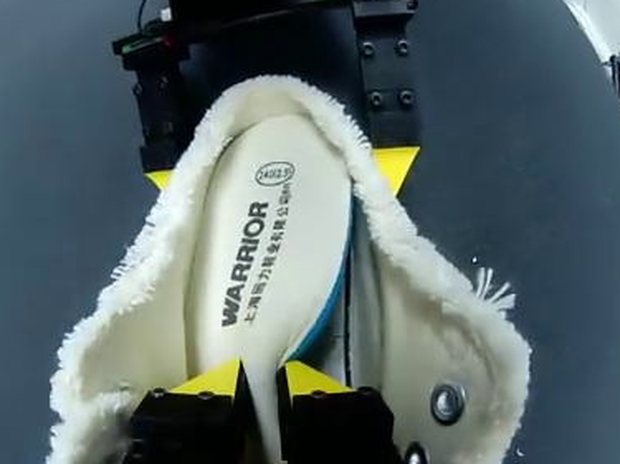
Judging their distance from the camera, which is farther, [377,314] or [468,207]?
[468,207]

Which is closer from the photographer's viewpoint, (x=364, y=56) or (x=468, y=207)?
(x=364, y=56)

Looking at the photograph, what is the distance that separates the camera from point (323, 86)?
0.177 meters

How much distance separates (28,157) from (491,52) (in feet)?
1.065

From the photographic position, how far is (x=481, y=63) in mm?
171

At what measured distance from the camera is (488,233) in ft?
0.510

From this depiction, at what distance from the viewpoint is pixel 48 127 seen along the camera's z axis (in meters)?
0.196

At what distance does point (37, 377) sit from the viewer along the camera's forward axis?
0.164 metres

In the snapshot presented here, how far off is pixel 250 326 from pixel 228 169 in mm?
63

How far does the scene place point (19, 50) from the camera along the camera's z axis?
225mm

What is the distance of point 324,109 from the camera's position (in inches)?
5.07

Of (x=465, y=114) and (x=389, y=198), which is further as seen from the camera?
(x=465, y=114)

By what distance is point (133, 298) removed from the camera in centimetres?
9.0

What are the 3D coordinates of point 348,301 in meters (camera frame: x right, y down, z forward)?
(0.013, 0.022, 0.112)

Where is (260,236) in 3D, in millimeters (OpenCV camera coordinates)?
(-17, 2, 119)

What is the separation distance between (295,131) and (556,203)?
0.468 ft

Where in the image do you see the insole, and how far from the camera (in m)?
[262,260], 0.115 m

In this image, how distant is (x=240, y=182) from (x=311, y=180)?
2.8 centimetres
